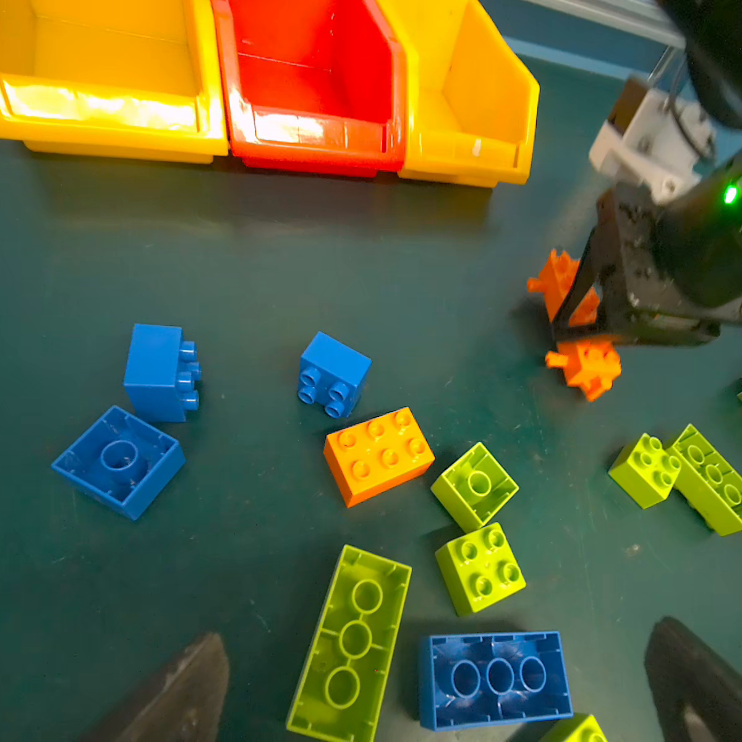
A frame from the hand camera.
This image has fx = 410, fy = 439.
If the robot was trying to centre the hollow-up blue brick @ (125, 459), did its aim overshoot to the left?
no
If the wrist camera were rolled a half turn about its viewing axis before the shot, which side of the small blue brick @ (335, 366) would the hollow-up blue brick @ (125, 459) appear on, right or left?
right
